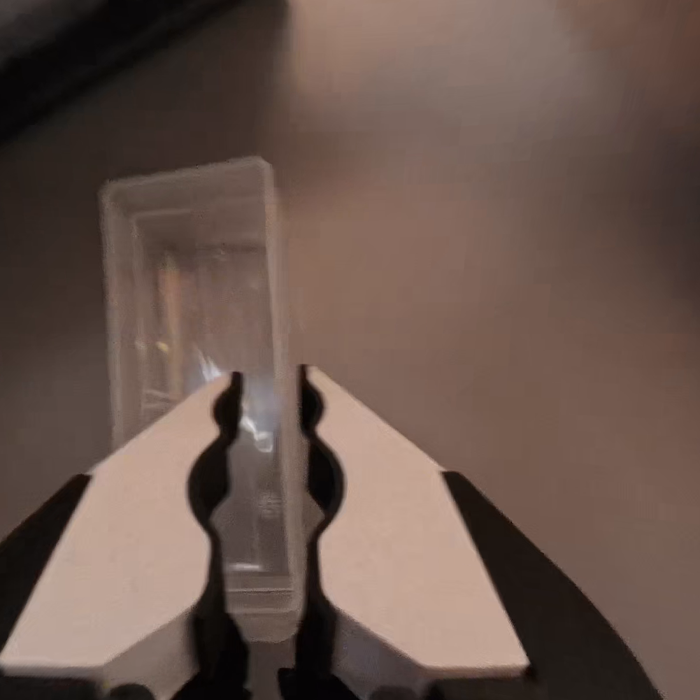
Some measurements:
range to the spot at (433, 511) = 4in.
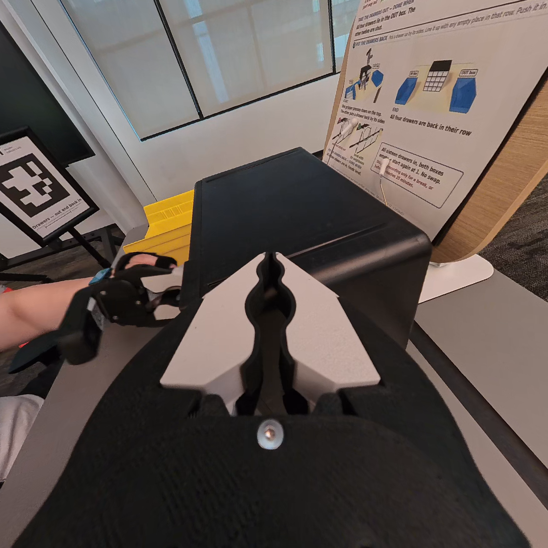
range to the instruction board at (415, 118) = 9in.
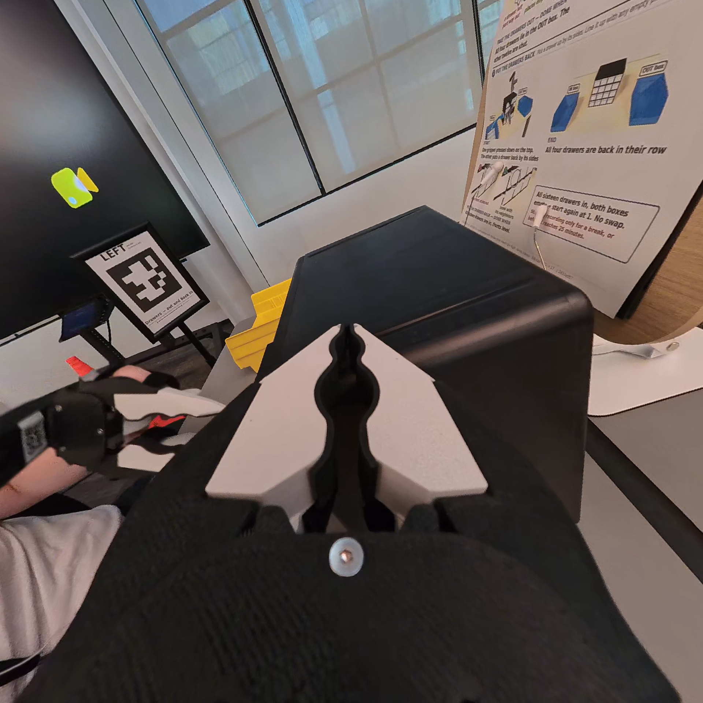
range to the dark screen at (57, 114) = 46in.
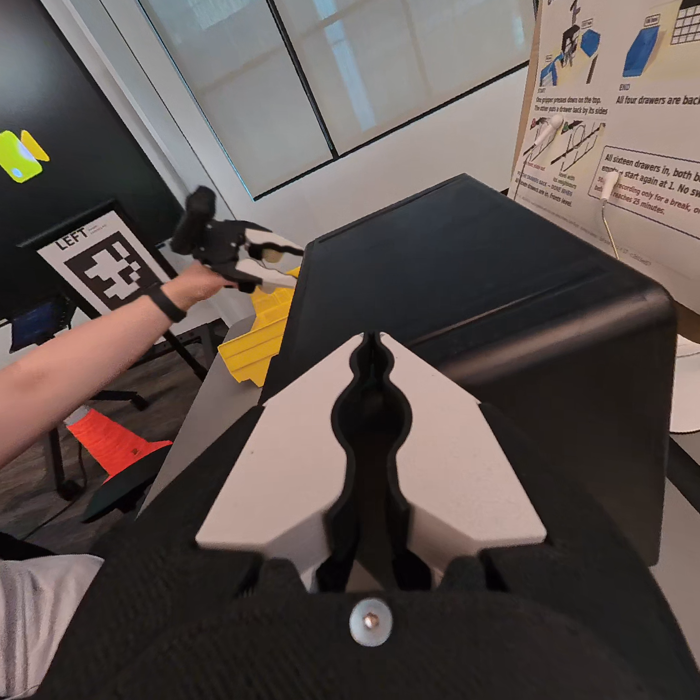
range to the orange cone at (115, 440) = 75in.
